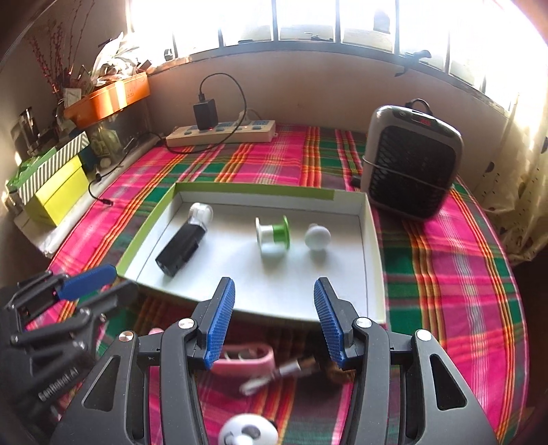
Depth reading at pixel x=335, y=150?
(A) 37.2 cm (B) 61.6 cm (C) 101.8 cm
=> (A) 37.2 cm
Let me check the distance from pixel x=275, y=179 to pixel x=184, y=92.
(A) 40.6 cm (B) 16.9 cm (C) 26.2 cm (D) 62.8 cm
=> (A) 40.6 cm
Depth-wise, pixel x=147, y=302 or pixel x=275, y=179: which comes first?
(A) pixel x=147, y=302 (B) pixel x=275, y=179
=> (A) pixel x=147, y=302
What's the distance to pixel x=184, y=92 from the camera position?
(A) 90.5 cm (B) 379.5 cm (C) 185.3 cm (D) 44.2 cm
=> (D) 44.2 cm
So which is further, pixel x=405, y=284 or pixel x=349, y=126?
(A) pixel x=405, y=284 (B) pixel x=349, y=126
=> (B) pixel x=349, y=126
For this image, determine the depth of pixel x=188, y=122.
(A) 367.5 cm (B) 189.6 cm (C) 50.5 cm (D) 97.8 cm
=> (C) 50.5 cm
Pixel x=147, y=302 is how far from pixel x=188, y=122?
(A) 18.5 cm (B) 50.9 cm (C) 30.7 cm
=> (B) 50.9 cm
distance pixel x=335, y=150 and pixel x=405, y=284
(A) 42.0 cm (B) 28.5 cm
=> (B) 28.5 cm
